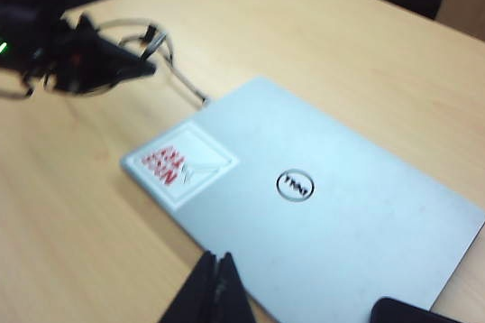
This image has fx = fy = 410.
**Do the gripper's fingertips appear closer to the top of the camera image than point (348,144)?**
no

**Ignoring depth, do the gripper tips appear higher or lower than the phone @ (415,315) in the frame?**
higher

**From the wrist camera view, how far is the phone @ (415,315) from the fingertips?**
11.7 in

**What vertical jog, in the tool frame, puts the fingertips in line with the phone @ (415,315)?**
9.0 in down

